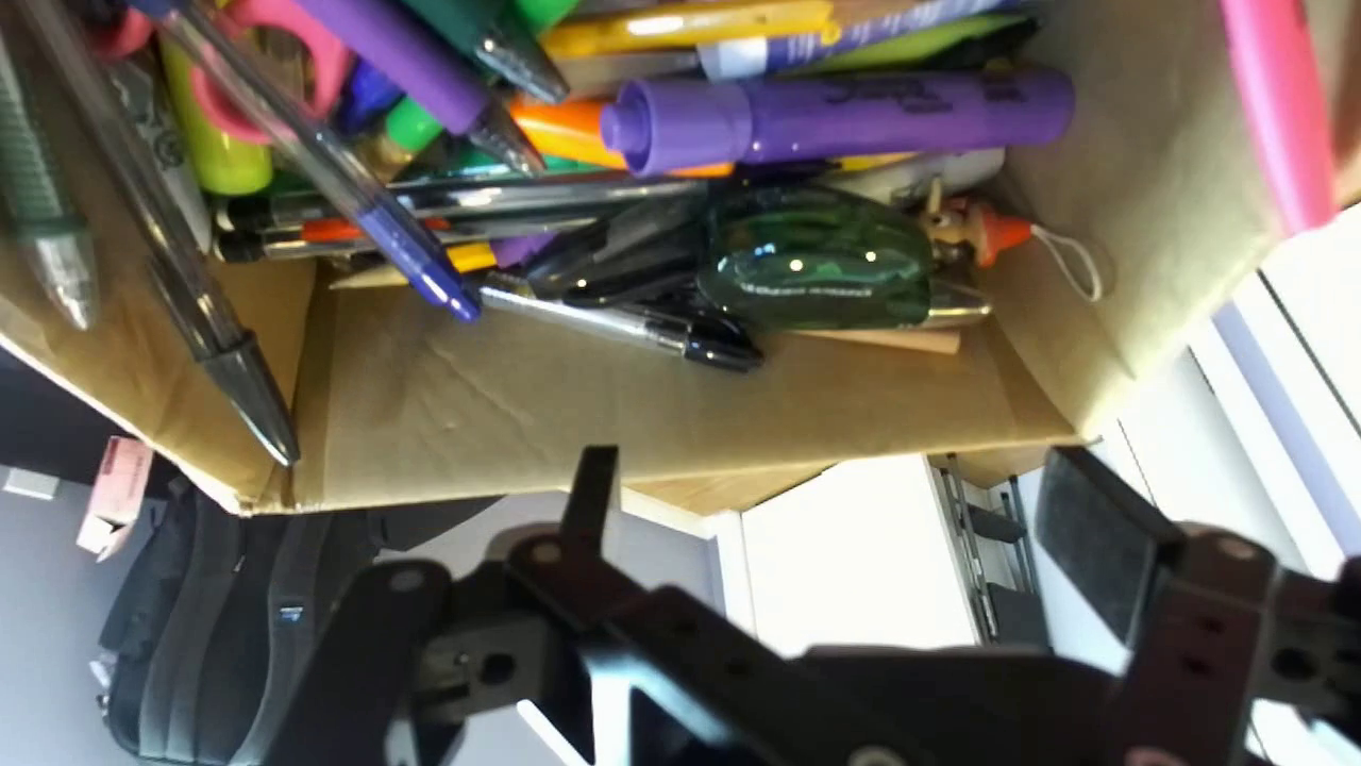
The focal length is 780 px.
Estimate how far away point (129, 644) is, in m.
1.21
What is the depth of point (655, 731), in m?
0.10
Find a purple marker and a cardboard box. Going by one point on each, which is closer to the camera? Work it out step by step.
Purple marker: at (683, 123), depth ≈ 14.8 cm
Cardboard box: at (447, 411), depth ≈ 21.1 cm
Comparison: 14.8 < 21.1
Closer to the camera: purple marker
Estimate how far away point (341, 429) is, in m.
0.21
